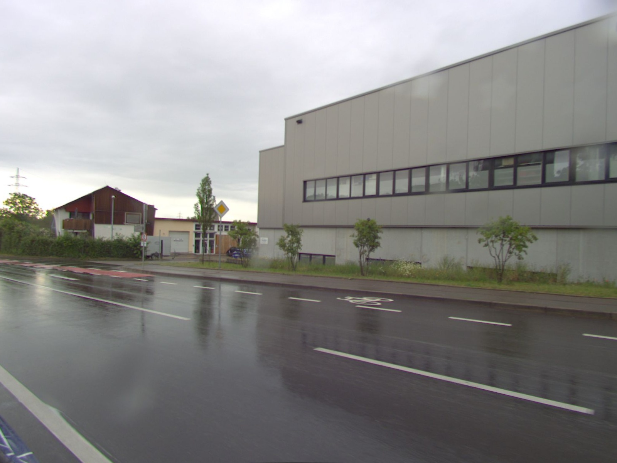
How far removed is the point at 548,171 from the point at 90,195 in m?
49.8

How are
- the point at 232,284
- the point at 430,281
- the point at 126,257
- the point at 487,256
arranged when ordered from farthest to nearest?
the point at 126,257 → the point at 487,256 → the point at 232,284 → the point at 430,281

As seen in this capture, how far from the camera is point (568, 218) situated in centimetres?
1470

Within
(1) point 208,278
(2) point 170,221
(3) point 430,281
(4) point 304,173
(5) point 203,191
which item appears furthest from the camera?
(2) point 170,221

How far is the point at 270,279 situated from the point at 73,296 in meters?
5.98

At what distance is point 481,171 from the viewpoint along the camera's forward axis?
56.8ft

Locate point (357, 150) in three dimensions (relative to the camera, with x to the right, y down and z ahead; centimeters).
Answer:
(280, -452, 2220)

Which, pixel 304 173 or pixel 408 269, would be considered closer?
pixel 408 269

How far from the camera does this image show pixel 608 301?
8.03 m

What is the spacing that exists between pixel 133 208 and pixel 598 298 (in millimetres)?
50438

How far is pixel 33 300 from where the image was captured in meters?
8.93

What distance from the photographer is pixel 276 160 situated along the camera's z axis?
35.9 metres

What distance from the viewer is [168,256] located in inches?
1696

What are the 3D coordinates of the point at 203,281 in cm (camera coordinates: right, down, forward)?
(-386, 180, 1408)

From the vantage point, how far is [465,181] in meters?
17.8

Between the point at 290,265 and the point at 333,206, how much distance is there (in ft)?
16.4

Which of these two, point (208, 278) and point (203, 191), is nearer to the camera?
point (208, 278)

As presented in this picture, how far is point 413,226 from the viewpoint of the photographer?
63.8 ft

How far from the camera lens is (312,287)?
11292 mm

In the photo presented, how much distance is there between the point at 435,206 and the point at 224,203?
33.2 ft

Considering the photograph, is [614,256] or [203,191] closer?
[614,256]

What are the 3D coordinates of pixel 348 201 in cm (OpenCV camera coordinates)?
(236, -169, 2256)

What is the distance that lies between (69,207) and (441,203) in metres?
51.5
